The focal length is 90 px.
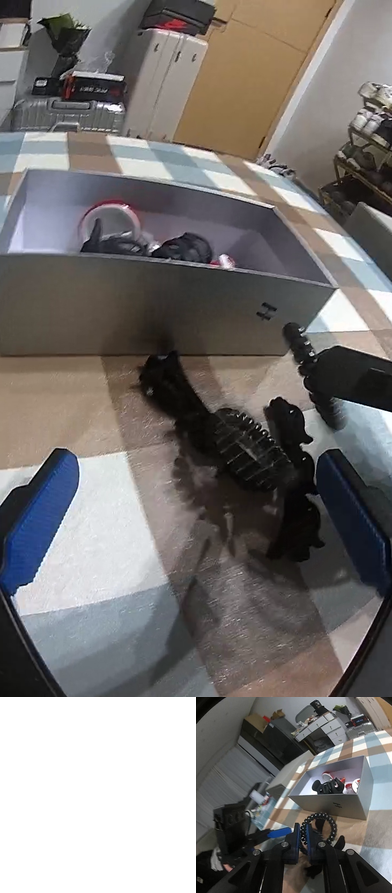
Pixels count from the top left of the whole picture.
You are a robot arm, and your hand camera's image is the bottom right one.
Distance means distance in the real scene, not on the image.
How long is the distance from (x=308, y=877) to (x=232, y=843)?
0.477 ft

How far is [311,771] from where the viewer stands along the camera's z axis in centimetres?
25.7

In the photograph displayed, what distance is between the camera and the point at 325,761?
393 mm

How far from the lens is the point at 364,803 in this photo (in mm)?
102

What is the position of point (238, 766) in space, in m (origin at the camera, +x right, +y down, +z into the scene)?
(-2.052, -1.066, 2.874)

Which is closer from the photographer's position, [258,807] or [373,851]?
[373,851]

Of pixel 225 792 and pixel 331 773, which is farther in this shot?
pixel 225 792

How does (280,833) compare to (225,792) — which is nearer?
(280,833)

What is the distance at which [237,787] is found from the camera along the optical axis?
291.3 cm

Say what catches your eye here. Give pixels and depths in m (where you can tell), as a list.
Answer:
- black bead bracelet (328, 825)
- grey box (332, 805): 0.144 m
- white box lid (291, 768): 0.595 m

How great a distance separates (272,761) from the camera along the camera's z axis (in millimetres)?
2828

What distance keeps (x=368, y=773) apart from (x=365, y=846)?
0.393 feet

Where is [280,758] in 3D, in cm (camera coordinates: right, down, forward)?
(-39.5, -104.2, 253.3)

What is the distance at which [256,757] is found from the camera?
2.938m

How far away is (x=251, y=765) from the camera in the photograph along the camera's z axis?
3068 millimetres

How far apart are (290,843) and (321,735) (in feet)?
7.394

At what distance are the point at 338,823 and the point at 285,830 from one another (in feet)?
0.392

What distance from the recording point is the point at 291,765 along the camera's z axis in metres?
0.684
